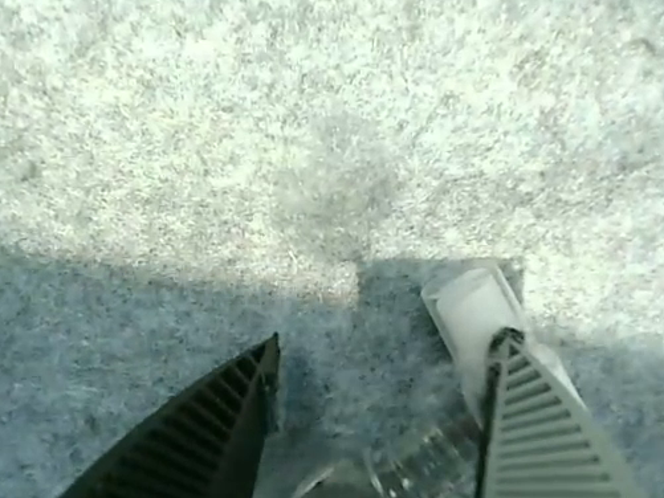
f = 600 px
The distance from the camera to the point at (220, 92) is 13 cm.
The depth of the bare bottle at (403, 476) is 14 cm.
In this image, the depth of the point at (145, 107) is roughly 13 cm.
